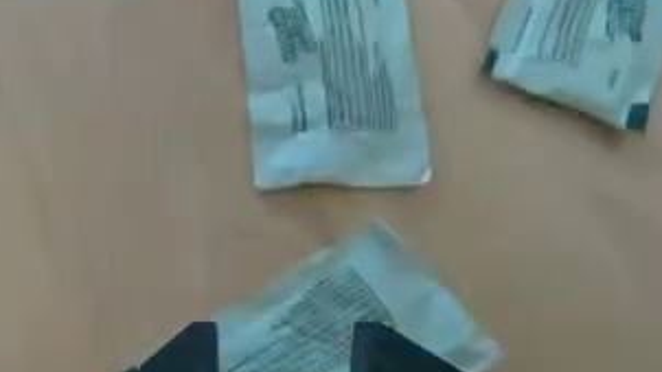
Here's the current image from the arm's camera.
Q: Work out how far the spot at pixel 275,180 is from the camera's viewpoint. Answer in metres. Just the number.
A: 0.139
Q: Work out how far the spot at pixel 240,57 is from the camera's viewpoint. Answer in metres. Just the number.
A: 0.150
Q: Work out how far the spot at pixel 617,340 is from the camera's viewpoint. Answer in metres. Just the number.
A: 0.138
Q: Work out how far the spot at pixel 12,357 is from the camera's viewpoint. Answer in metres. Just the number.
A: 0.116
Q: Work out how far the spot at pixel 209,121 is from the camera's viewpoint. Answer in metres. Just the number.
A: 0.142
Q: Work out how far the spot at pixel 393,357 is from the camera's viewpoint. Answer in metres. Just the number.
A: 0.093
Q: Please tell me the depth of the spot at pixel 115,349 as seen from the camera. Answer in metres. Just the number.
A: 0.120
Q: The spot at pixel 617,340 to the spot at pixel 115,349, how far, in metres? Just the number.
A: 0.091
